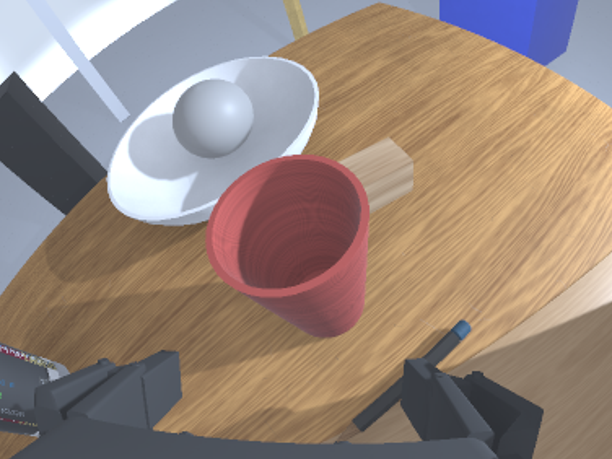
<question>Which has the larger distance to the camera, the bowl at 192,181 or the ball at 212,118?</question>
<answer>Looks like the bowl.</answer>
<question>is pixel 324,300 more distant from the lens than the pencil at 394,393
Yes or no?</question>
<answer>no</answer>
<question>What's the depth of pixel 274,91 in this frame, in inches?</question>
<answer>The depth is 11.8 in.</answer>
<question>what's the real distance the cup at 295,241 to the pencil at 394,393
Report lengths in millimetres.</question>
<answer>96 mm or so.</answer>
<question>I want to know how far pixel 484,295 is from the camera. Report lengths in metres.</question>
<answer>Pixel 484,295 sits about 0.186 m away.</answer>
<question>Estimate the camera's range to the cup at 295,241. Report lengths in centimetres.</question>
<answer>19.1 cm or so.</answer>
